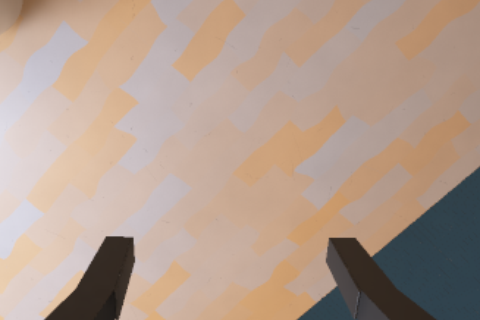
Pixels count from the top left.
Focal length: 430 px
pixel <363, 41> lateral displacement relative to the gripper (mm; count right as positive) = 105
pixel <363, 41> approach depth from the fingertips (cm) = 19.3
